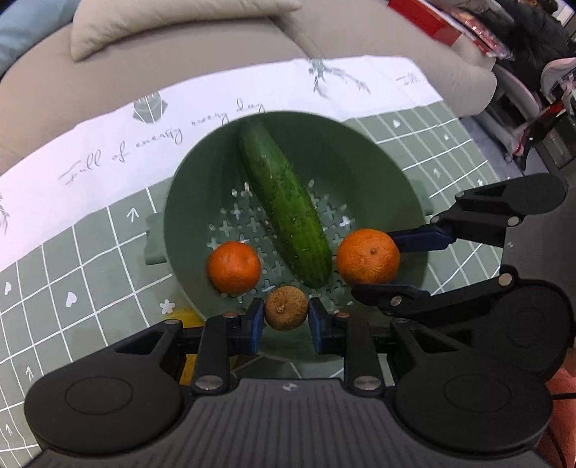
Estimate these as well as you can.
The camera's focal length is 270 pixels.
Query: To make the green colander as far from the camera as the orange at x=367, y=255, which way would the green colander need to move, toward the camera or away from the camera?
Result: toward the camera
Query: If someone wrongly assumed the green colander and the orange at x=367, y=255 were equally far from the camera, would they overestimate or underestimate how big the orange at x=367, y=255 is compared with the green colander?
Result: overestimate
